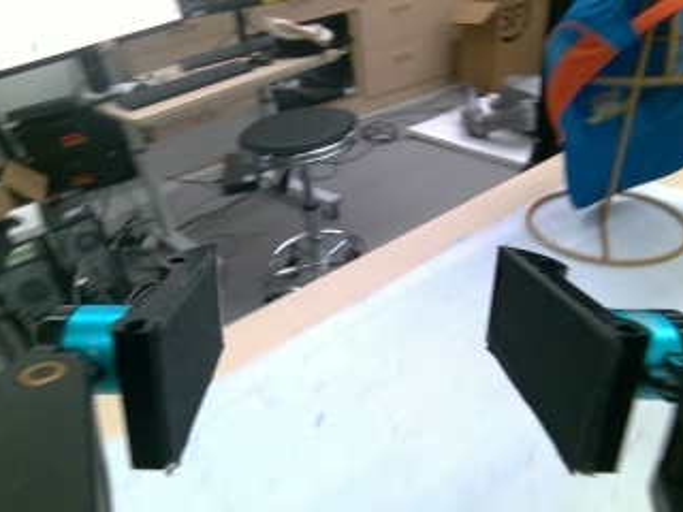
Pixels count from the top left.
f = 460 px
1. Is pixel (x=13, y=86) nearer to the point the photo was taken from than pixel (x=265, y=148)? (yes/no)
no
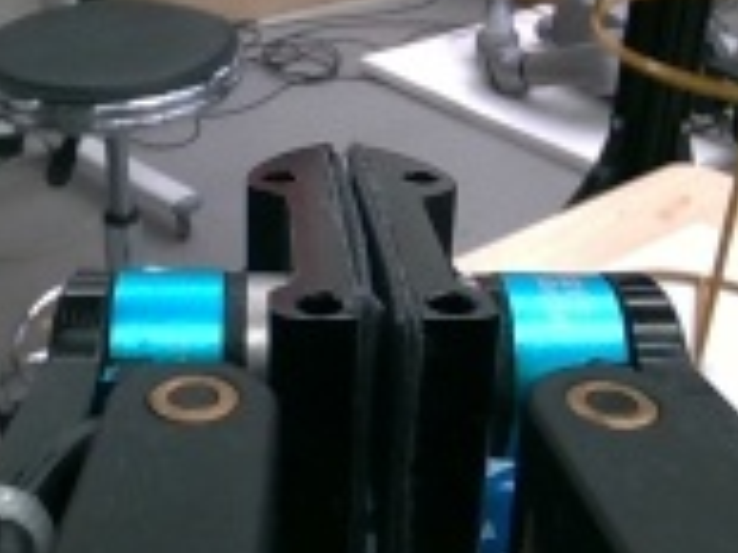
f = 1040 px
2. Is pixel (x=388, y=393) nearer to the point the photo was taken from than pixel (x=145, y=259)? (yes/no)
yes
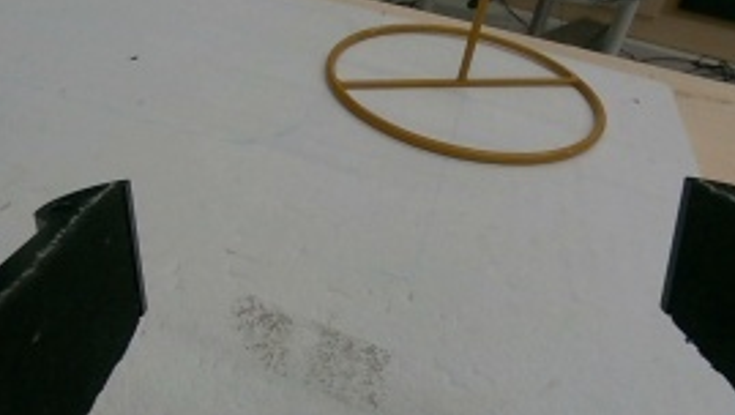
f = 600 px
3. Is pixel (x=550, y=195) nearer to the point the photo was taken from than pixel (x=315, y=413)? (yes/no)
no
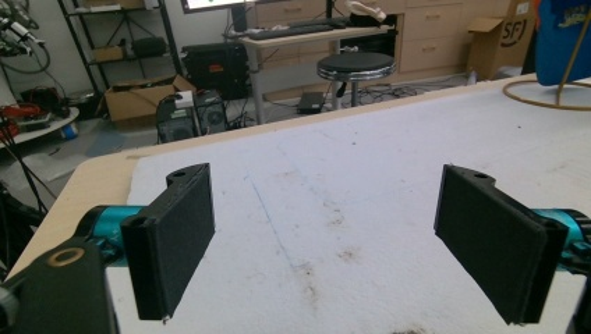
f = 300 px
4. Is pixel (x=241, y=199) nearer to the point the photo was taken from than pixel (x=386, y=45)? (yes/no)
yes
